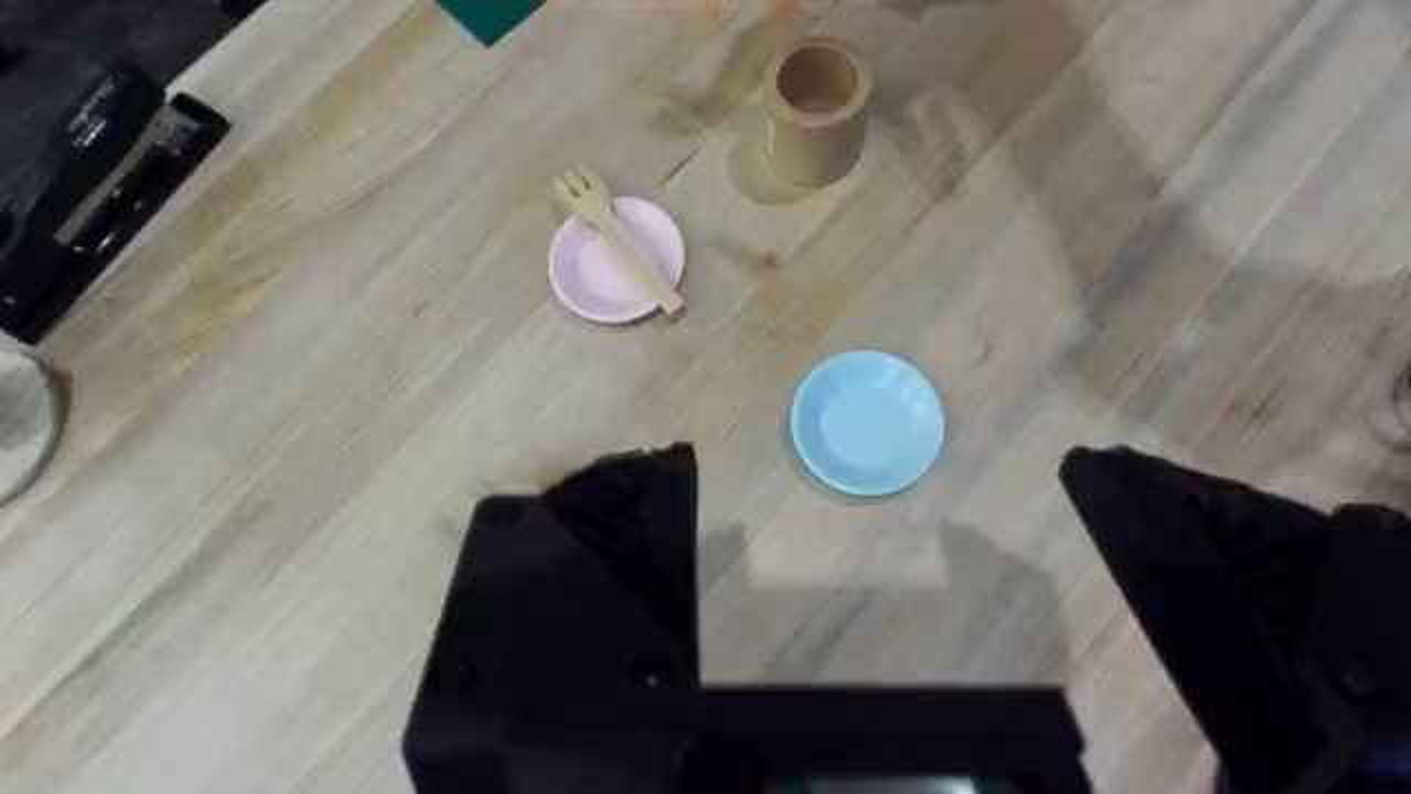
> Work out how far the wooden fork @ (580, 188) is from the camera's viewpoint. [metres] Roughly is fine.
0.47 metres.
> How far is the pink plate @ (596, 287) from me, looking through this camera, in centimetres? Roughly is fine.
47 centimetres.
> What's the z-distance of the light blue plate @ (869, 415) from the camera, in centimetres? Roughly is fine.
43 centimetres.
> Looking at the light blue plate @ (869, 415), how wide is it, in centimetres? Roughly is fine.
8 centimetres.
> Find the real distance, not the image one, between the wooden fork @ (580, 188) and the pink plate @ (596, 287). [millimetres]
59 millimetres.
